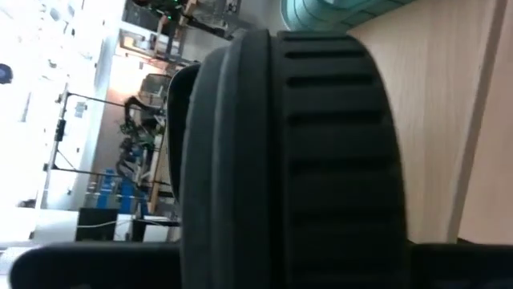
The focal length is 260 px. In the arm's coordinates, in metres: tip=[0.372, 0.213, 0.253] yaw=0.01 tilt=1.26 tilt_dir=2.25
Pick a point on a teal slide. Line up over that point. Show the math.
Teal slide: at (319, 15)
Going straight down, the gripper lands at: (455, 220)
Offset right in the image ~ -0.032 m
Offset up in the image ~ 0.207 m
Image right, in the arm's axes = (cos(yaw), sin(yaw)) = (cos(0.01), sin(0.01)) = (1.000, 0.010)
Image up, in the arm's axes = (-sin(yaw), cos(yaw)) = (-0.010, 1.000)
Move = offset right * image right + offset up * image up = -0.032 * (1.000, 0.010) + 0.207 * (-0.010, 1.000) = (-0.034, 0.207) m
Target = tip + move = (0.372, 0.213) + (-0.034, 0.207) = (0.338, 0.420) m
Distance to move = sqrt((-0.034)**2 + 0.207**2) = 0.210 m
Lined up before the move (within 0.02 m)? 0.210 >= 0.02, so no
